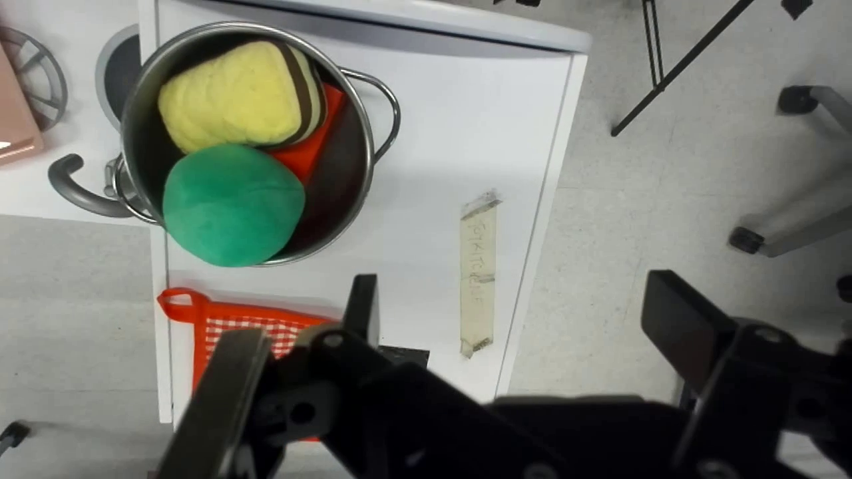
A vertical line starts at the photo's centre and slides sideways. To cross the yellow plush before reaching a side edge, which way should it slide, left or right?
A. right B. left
B.
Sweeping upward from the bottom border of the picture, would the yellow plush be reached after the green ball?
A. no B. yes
B.
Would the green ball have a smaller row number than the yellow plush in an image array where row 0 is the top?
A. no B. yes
A.
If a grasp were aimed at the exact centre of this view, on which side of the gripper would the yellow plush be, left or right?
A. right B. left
B.
